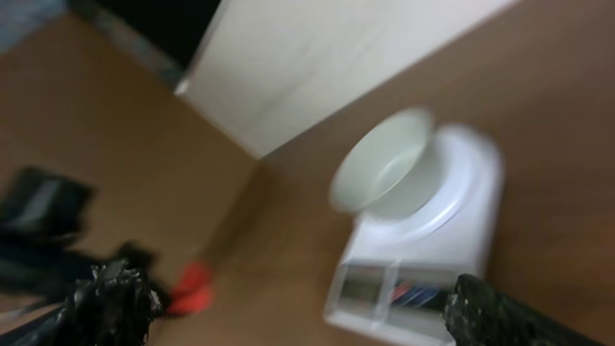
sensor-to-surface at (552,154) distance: 264 mm
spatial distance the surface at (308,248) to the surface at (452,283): 263 mm
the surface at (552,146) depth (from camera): 269 mm
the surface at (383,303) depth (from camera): 278 mm
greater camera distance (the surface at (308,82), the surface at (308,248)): The surface at (308,82)
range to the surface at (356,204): 333 mm
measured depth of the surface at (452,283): 237 mm
